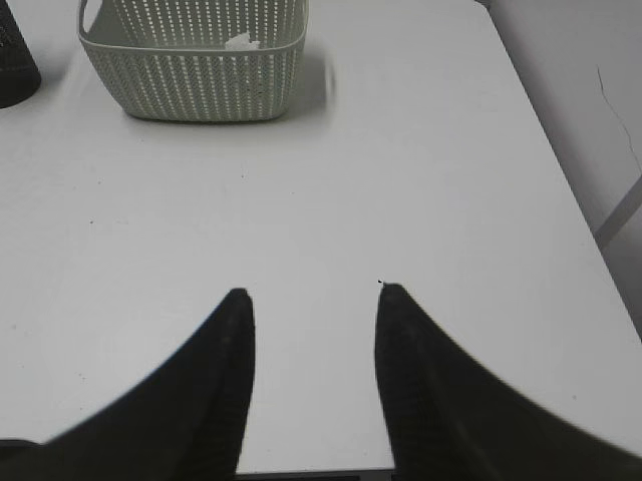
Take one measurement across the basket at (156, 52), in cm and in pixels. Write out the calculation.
Actual size ~ 18.4 cm
Opposite edges: (90, 61), (300, 61)
Apparent size = 300 - 90 = 210 px
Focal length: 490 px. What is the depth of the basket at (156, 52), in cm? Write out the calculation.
Distance from the camera = focal length * actual size / apparent size = 490 * 18.4 / 210 = 42.9 cm
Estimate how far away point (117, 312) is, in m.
0.361
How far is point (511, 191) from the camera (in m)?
0.447
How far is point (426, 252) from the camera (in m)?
0.403
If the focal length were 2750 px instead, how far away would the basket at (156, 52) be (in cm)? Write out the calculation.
Distance from the camera = focal length * actual size / apparent size = 2750 * 18.4 / 210 = 241.0 cm
